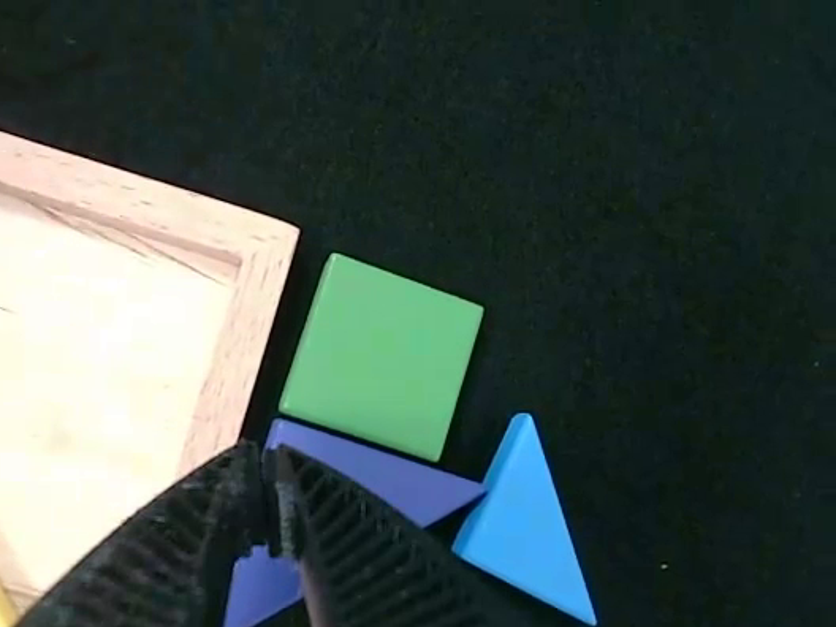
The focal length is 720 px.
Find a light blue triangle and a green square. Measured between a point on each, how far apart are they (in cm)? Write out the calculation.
Light blue triangle: pixel (513, 537), depth ≈ 15.3 cm
Green square: pixel (387, 341), depth ≈ 15.1 cm
Difference across the image ≈ 5.0 cm
Depth difference = 15.3 − 15.1 = 0.2 cm
Distance = √(difference across the image² + depth difference²) = √(5.0² + 0.2²) = 5.0 cm
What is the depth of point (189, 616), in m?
0.089
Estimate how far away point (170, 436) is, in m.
0.148
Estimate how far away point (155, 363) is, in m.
0.149
